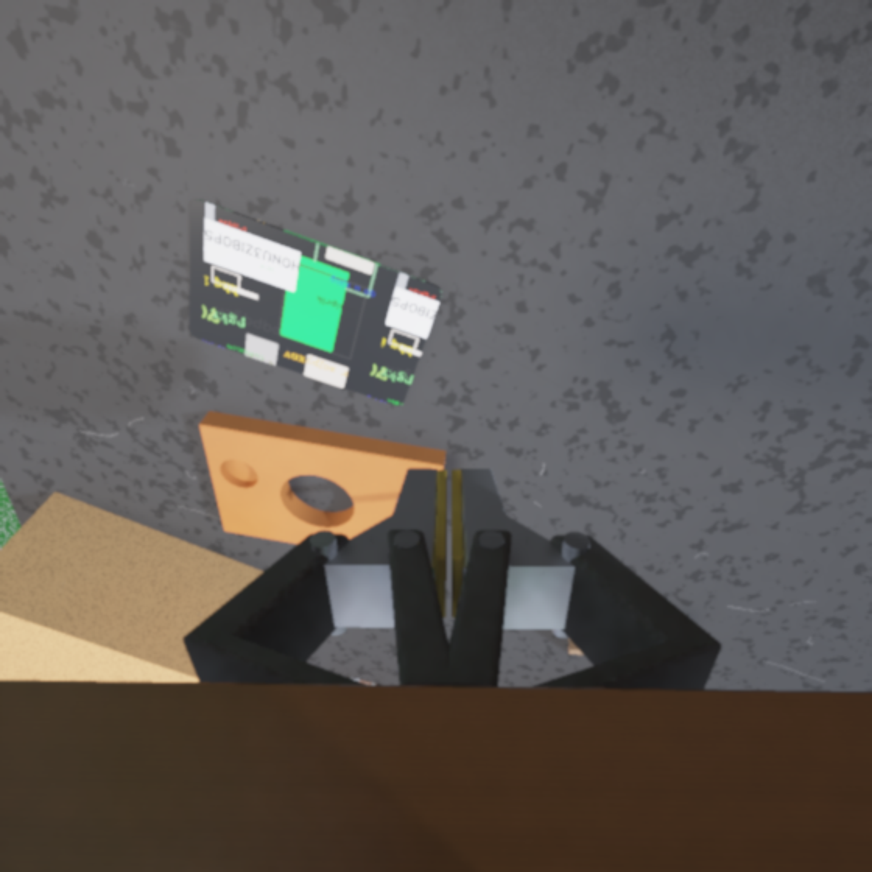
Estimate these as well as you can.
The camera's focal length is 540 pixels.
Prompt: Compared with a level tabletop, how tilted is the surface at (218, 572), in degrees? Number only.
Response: 90

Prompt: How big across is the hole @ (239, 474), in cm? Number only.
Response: 1.7

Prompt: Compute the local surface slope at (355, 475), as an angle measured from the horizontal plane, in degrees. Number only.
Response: 0

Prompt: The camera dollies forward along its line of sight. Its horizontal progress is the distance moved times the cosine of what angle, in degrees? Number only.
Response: 50

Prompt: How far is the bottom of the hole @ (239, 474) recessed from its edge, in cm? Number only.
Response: 0.4

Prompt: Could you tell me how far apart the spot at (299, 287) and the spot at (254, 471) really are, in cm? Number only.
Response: 9.4

